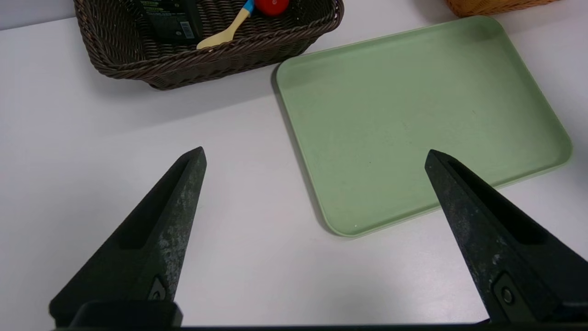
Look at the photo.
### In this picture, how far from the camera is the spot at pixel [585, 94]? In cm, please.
45.8

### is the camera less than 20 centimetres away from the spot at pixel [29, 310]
Nope

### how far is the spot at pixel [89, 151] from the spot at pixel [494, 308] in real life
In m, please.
0.457

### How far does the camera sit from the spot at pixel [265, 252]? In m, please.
0.366

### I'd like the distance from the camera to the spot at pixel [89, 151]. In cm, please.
39.3

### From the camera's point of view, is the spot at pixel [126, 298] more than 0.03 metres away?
Yep

